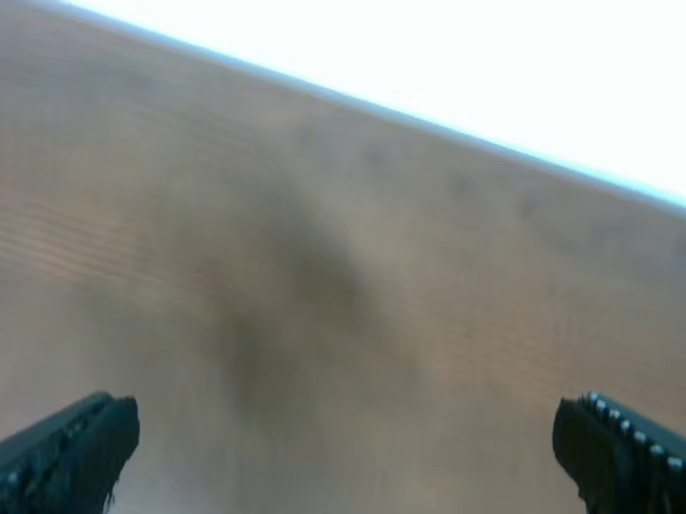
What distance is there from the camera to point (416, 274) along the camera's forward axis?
0.483 m

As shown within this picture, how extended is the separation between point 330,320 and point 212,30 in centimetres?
39.7

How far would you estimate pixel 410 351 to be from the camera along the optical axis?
439 mm

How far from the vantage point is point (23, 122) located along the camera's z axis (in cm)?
45.7

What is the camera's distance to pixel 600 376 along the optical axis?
1.566 ft

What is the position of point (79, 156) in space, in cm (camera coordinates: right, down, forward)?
(-25.7, -9.8, 45.4)

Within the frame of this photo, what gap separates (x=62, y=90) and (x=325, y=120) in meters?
0.282

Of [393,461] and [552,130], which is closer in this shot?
[393,461]

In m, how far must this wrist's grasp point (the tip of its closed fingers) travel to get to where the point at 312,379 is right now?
0.318

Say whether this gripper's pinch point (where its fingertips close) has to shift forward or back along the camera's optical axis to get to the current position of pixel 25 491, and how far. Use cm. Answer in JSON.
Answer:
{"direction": "back", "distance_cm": 2.9}

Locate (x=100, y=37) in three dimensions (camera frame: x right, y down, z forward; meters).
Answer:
(-0.280, -0.253, 0.535)

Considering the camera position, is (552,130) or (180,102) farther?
(552,130)

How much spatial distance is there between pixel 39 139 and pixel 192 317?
0.240m

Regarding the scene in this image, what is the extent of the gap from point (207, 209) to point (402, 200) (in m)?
0.212

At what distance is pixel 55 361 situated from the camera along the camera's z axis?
1.185 ft

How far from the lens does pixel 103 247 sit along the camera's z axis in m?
0.415

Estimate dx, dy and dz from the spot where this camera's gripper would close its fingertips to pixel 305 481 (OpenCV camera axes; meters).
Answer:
(-0.030, 0.143, 0.268)

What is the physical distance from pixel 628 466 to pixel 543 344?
0.439 m

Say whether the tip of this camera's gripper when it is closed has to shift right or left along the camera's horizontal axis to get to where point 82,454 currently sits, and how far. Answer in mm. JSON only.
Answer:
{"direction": "left", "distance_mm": 45}

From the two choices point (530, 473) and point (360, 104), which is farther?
point (360, 104)

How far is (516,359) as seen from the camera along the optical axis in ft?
1.520

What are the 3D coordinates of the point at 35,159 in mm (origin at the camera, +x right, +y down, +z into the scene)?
(-292, -93, 440)

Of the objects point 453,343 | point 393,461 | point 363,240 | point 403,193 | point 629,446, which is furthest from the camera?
point 403,193

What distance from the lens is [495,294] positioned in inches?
19.49

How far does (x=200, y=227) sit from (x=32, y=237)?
0.463ft

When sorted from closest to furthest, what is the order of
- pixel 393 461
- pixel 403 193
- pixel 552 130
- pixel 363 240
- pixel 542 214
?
pixel 393 461 < pixel 363 240 < pixel 403 193 < pixel 542 214 < pixel 552 130

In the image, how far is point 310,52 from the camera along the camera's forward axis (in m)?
0.575
